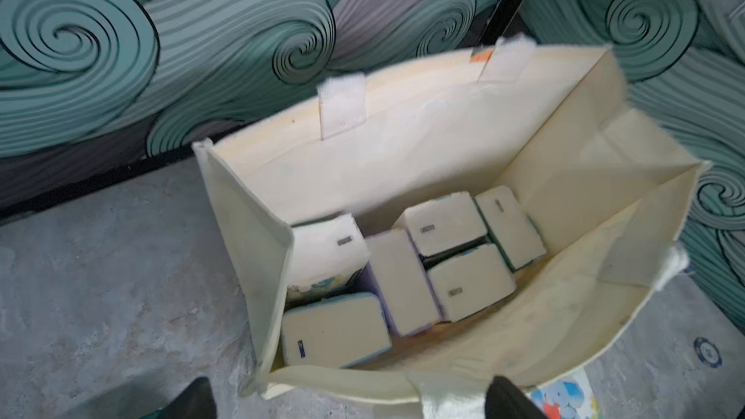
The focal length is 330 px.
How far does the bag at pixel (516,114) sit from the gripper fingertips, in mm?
Approximately 316 mm.
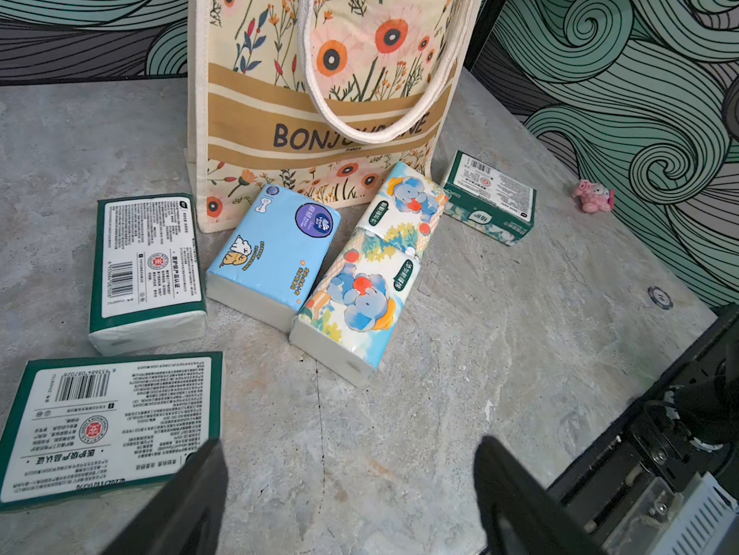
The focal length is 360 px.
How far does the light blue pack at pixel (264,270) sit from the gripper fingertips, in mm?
Approximately 276 mm.
